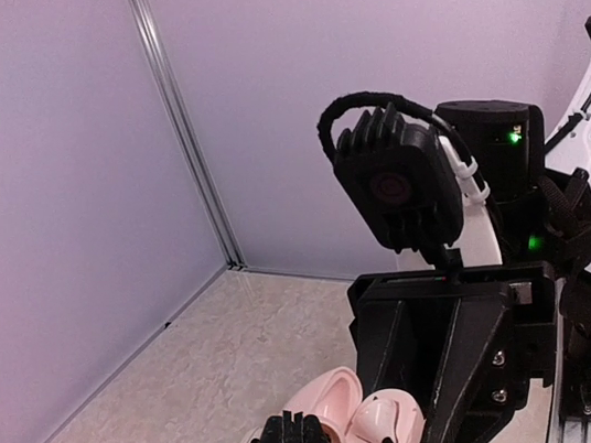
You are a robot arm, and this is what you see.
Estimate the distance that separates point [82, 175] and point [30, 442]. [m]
0.512 metres.
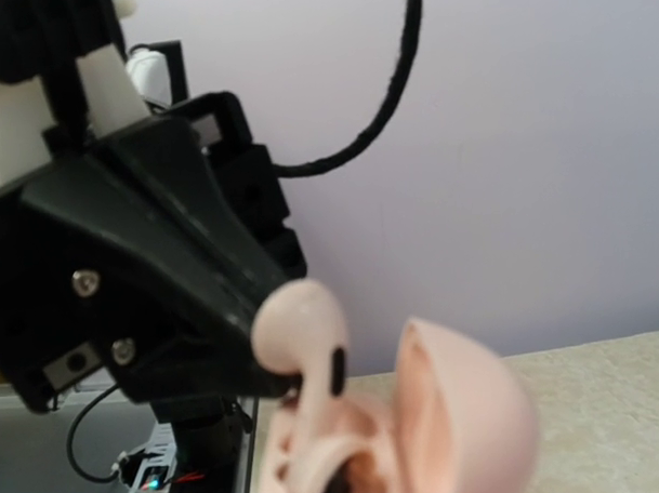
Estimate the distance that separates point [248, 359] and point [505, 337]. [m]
0.801 metres.
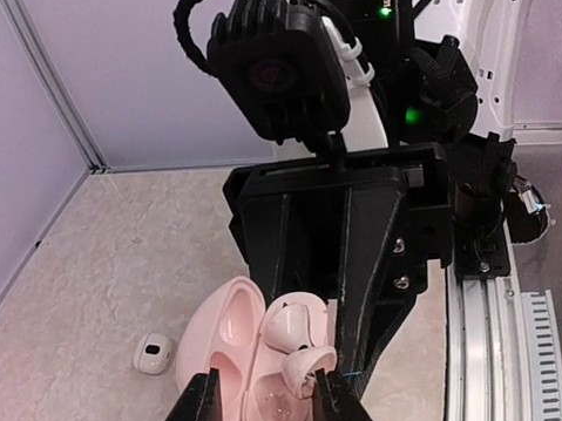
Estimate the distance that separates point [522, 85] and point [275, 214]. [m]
0.600 metres.
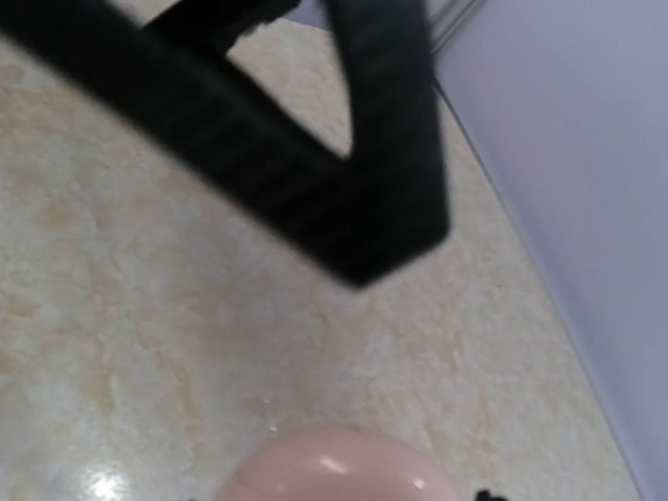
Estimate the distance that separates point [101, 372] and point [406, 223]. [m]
0.286 metres.
